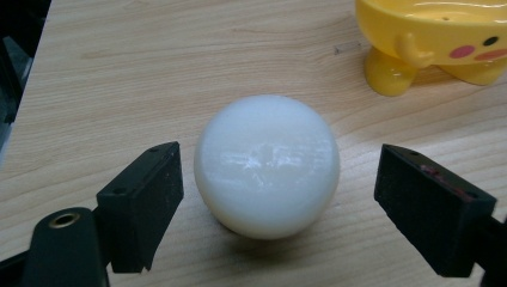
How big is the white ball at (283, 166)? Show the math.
Physical span ≈ 6.2 cm
Opposite edges: (194, 166), (338, 166)
Span in the image = 338 - 194 = 144 px
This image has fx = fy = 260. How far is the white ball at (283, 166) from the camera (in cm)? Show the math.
Depth = focal length · physical span / span in the image = 260 · 6.2 / 144 = 11.2 cm
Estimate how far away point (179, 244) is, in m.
0.13
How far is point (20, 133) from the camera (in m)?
0.16
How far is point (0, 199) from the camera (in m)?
0.14
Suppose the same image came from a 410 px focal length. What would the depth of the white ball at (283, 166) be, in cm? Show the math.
Depth = focal length · physical span / span in the image = 410 · 6.2 / 144 = 17.7 cm
